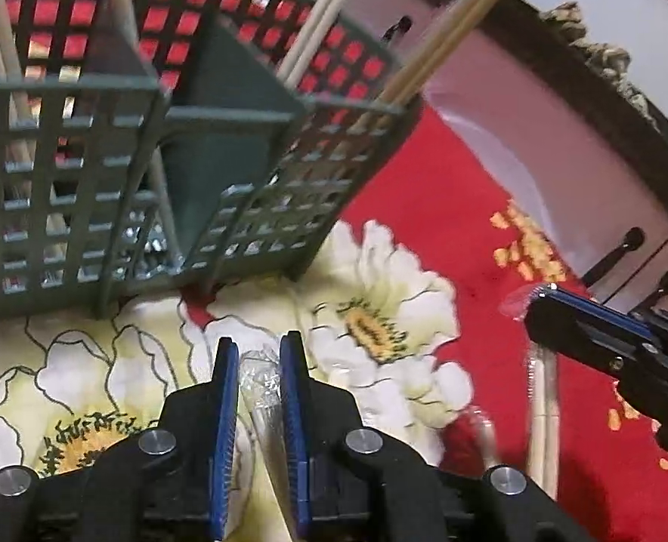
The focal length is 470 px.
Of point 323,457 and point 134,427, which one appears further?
point 134,427

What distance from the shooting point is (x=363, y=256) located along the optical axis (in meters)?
0.273

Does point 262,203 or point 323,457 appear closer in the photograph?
point 323,457

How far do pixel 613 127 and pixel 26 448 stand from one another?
49.6 centimetres

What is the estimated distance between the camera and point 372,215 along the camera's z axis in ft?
0.995

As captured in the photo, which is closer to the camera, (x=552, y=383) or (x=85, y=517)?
(x=85, y=517)

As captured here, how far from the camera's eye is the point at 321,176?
18.7 cm

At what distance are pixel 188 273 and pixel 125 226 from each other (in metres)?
0.052

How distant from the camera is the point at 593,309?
15.6cm

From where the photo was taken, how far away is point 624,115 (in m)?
0.363

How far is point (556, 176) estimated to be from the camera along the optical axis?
0.455 m

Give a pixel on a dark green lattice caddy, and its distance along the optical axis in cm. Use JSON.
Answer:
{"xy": [41, 185], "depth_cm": 10.7}

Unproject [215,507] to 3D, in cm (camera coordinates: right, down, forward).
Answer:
(-1.8, 3.9, 6.8)

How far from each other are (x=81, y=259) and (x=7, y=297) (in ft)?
0.103

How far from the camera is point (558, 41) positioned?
1.289 feet

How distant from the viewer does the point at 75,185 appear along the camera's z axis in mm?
119

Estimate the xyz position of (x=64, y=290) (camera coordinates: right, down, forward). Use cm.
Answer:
(-9.7, 0.8, 14.9)
